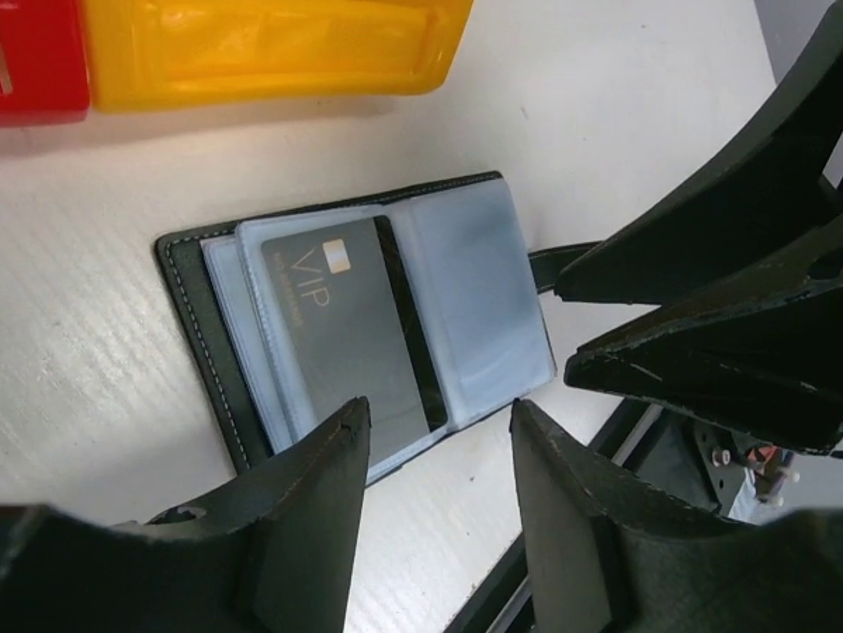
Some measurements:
Operator: How far to go forward till I'm level with the yellow bin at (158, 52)?
A) 3 cm
B) 5 cm
C) 25 cm
D) 12 cm
Robot: B
Operator: what sideways move puts the gripper in line with the yellow bin?
A) left 7 cm
B) right 7 cm
Robot: A
